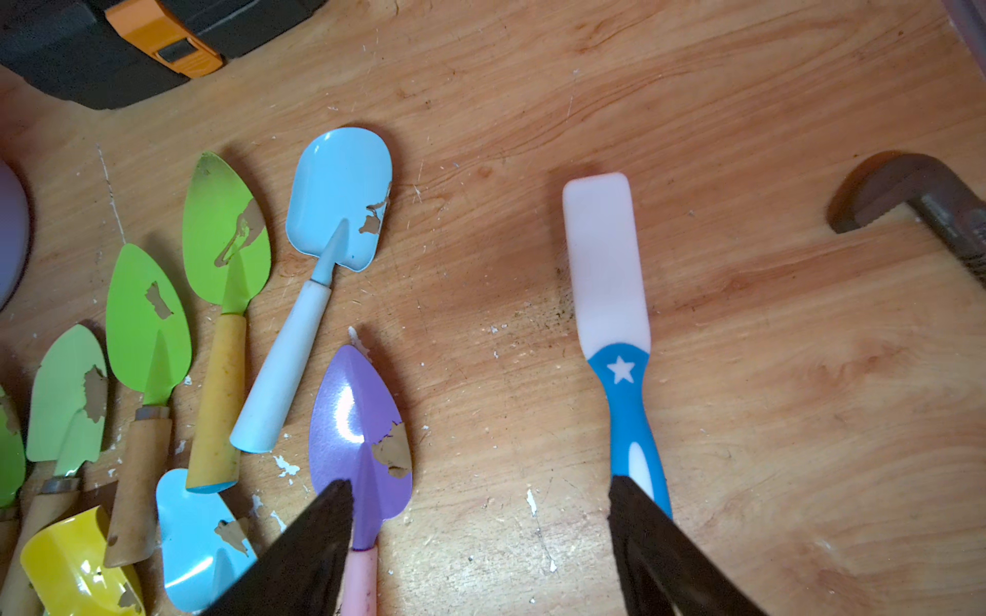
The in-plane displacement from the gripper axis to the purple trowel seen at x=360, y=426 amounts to 0.079 meters to the left and 0.077 meters down.
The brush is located 0.124 meters from the end effector's fingertips.
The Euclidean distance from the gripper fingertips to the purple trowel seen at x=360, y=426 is 0.148 meters.
